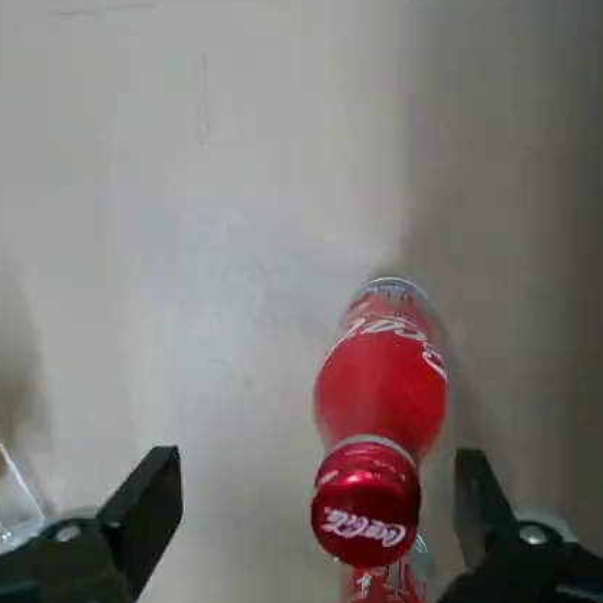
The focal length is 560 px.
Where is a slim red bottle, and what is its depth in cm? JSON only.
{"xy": [381, 384], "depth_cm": 18.0}
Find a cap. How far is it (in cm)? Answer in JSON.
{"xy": [365, 510], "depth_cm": 13.7}
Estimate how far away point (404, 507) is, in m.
0.138
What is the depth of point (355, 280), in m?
0.311
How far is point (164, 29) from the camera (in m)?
0.294
